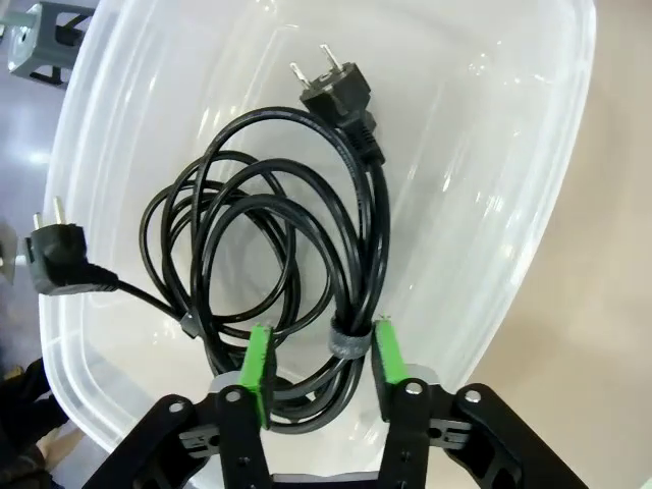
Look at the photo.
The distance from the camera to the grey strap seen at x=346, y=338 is 15 cm.
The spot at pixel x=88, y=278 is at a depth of 17 cm.
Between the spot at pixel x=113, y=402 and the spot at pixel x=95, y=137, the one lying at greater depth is the spot at pixel x=113, y=402.
